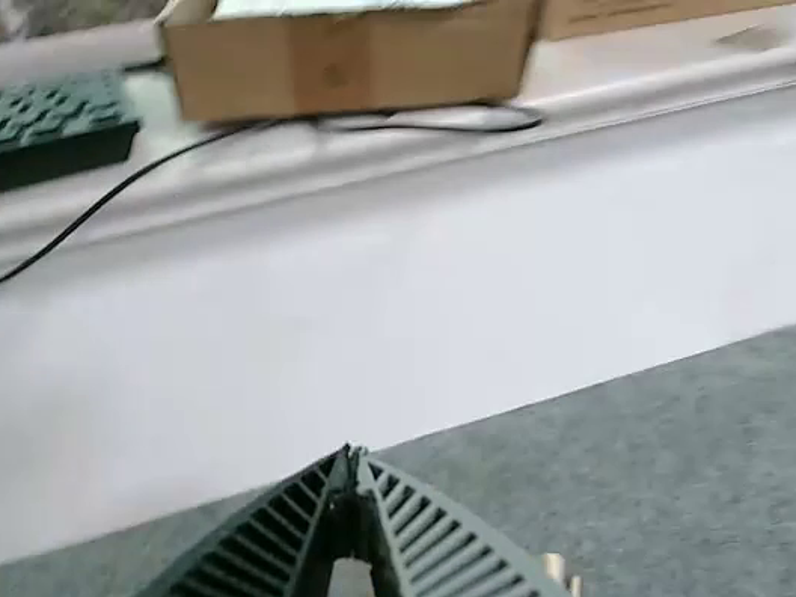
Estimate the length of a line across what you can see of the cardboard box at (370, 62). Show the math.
Actual span ~ 17.6 cm
Edges: (168, 62), (526, 62)
Apparent span = 526 - 168 = 358 px
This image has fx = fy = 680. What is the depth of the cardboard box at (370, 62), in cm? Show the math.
Depth = focal length * actual span / apparent span = 680 * 17.6 / 358 = 33.4 cm
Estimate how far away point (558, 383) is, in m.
0.55
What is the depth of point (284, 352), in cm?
45.7
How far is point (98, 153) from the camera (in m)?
0.34
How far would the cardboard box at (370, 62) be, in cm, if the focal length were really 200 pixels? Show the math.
Depth = focal length * actual span / apparent span = 200 * 17.6 / 358 = 9.8 cm
